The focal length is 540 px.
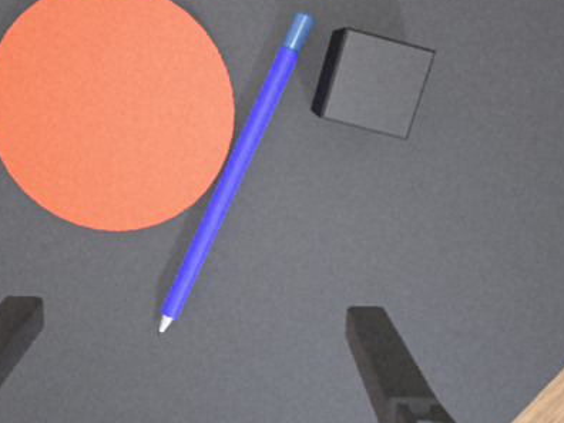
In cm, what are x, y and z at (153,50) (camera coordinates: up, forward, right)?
(5.8, 19.0, -4.6)

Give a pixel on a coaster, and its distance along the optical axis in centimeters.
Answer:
(110,106), 19.4 centimeters

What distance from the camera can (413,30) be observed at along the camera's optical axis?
7.81 inches

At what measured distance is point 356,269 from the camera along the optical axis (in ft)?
0.731

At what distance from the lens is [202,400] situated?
9.26 inches

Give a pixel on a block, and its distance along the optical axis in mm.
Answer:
(372, 81), 173 mm

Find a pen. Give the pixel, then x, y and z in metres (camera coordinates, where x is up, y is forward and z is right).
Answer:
(237, 165), at (0.017, 0.201, -0.017)

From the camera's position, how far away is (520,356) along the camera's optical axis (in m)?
0.238

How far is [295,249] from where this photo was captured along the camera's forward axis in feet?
0.718

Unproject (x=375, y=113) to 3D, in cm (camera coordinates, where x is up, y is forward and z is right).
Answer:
(3.2, 17.6, 3.0)

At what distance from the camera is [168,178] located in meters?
0.203

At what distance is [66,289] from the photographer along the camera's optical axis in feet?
0.713

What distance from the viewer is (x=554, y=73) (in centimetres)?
20.6
